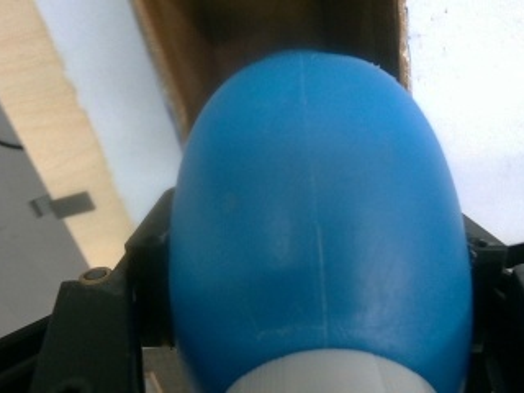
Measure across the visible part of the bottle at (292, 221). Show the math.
True size ≈ 6.2 cm
Endpoints: (171, 221), (462, 221)
Size in the image = 462 - 171 = 291 px
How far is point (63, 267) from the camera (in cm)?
129.5
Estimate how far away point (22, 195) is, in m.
1.189
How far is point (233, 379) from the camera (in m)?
0.063
